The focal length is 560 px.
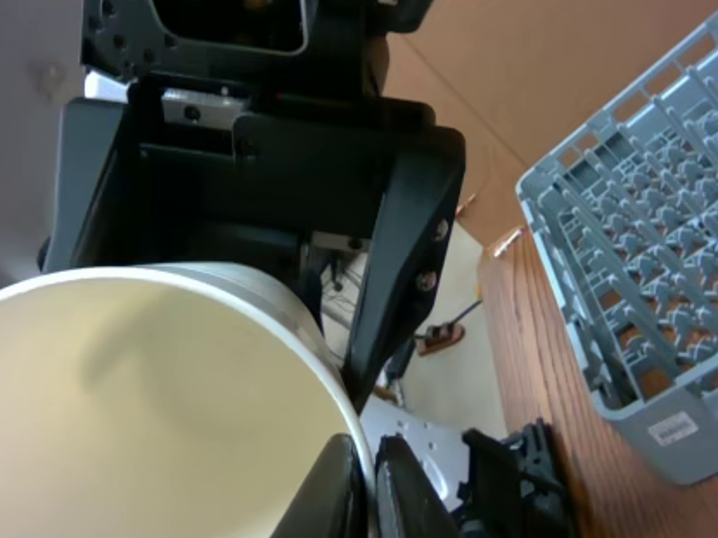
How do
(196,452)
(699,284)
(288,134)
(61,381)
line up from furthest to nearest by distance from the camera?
1. (699,284)
2. (288,134)
3. (196,452)
4. (61,381)

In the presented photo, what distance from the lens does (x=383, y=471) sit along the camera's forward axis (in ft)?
0.260

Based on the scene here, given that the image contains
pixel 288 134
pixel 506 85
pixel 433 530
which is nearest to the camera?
pixel 433 530

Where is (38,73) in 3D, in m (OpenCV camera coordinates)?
(-2.256, -1.381, 3.949)

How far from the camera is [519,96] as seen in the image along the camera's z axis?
832 mm

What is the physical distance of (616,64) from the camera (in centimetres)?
78.8

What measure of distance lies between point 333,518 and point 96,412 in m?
0.073

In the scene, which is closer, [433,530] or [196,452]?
[433,530]

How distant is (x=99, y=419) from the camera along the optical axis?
119 mm

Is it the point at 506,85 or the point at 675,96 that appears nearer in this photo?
the point at 675,96

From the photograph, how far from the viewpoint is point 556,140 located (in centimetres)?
85.9

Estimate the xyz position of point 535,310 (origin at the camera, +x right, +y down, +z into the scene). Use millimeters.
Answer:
(253, 59, 800)

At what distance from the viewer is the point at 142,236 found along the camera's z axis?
0.177m

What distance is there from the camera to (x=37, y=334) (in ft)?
0.316

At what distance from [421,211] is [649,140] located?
2.465ft

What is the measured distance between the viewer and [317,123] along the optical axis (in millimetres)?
162

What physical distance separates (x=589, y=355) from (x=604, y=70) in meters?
0.471

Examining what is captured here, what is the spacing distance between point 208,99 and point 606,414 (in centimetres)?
42.4

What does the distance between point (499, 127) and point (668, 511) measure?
57.6 centimetres

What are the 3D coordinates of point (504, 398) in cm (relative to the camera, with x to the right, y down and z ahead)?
(19.1, 17.0, 73.6)

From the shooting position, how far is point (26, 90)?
13.105ft

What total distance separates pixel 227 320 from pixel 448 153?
0.077 m

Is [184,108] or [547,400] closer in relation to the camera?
[184,108]
